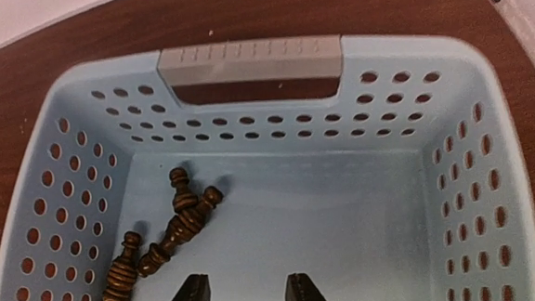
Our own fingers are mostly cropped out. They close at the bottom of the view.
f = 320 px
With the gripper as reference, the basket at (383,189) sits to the right.
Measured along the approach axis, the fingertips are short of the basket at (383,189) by 2.9 in.
